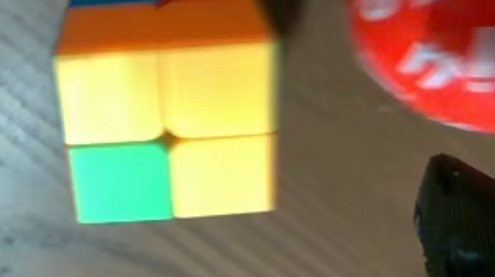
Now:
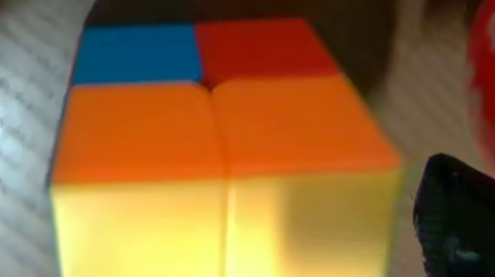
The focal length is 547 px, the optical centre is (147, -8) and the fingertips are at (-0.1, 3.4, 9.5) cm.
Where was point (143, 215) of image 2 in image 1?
[111, 75]
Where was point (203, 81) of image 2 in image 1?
[158, 1]
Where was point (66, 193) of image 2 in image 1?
[64, 61]
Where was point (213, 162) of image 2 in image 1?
[154, 41]
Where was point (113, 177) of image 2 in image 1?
[91, 51]
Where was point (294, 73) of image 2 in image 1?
out of view
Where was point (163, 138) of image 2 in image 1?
[125, 31]
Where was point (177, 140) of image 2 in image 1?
[133, 31]
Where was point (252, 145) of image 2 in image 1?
[181, 33]
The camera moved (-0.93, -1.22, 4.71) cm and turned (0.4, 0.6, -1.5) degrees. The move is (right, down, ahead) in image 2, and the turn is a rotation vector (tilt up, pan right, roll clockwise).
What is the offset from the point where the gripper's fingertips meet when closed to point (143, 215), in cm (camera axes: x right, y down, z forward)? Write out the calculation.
Same point in image 1: (111, 75)
Lens distortion: small
Without the rotation = (111, 75) rotated by (-0.4, -0.6, 1.5) degrees = (103, 78)
Parallax in y = 78 - 215 = -137 px
Pixels from centre = 78 - (-8) = 86 px
Depth = (focal length · move down - pixels from centre · move ahead) / parallax = (547 · (-1.22) - 86 · 4.71) / (-137) = (-667.34 - 405.06) / (-137) = -1072.4 / (-137) = 7.8 cm
Right of the camera = (x - centre x) · depth / focal length = (143 - 147) · 7.8 / 547 = -0.1 cm
Down from the camera = (y - centre y) · depth / focal length = (215 - (-8)) · 7.8 / 547 = 3.2 cm
Offset = (right, down, depth) - fingertips = (-0.1, 3.2, 7.8) - (-0.1, 3.4, 9.5) = (0.0, -0.2, -1.7) cm
Between the fingers? yes
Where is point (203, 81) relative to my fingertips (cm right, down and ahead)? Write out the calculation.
Same point in image 1: (158, 1)
Lens distortion: small
Without the rotation = (158, 1) rotated by (-0.4, -0.6, 1.5) degrees = (152, 5)
Parallax in y = 5 - 81 = -76 px
Pixels from centre = 5 - (-8) = 13 px
Depth = (focal length · move down - pixels from centre · move ahead) / parallax = (547 · (-1.22) - 13 · 4.71) / (-76) = (-667.34 - 61.23) / (-76) = -728.57 / (-76) = 9.6 cm
Right of the camera = (x - centre x) · depth / focal length = (203 - 147) · 9.6 / 547 = 1.0 cm
Down from the camera = (y - centre y) · depth / focal length = (81 - (-8)) · 9.6 / 547 = 1.6 cm
Offset = (right, down, depth) - fingertips = (1.0, 1.6, 9.6) - (-0.1, 3.4, 9.5) = (1.1, -1.8, 0.1) cm
Between the fingers? maybe
